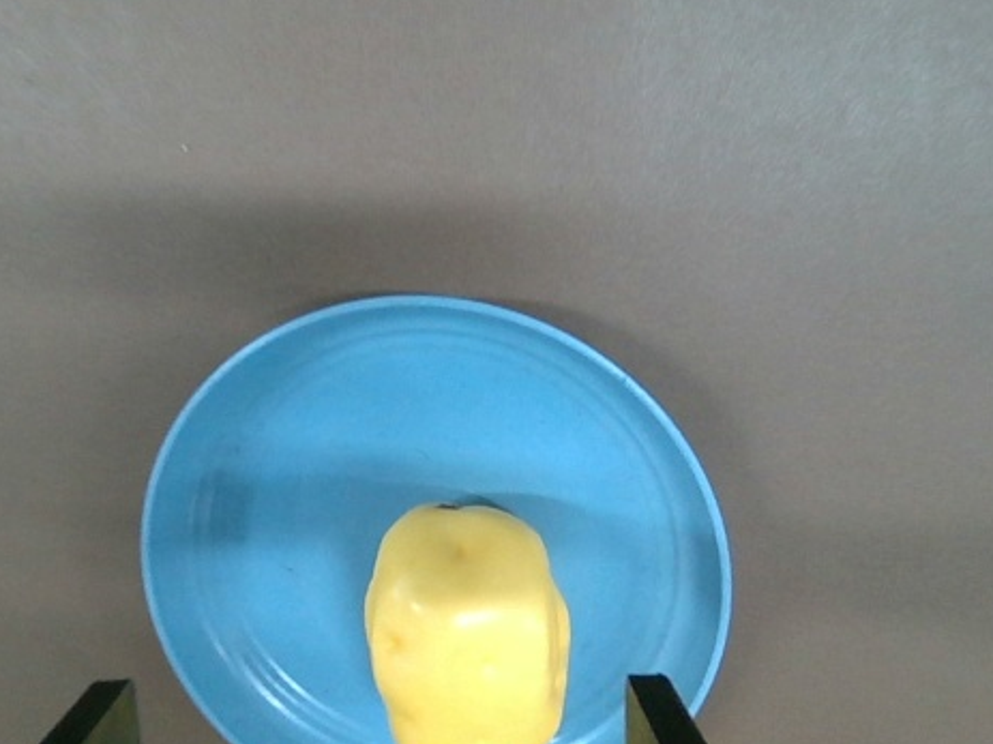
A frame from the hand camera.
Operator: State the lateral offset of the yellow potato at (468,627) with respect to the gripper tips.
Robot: Right by 2.0 centimeters
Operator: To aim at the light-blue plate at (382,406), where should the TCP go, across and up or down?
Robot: Left by 0.7 centimeters / up by 4.4 centimeters
